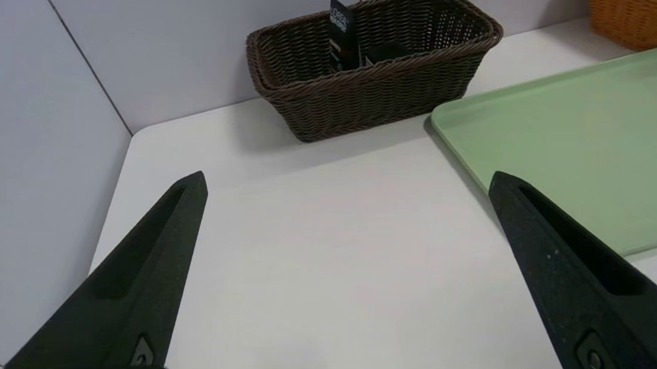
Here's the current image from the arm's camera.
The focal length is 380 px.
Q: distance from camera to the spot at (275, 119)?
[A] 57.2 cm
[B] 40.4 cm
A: A
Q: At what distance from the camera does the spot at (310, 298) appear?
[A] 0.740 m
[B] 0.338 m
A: B
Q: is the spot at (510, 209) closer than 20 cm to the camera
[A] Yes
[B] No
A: A
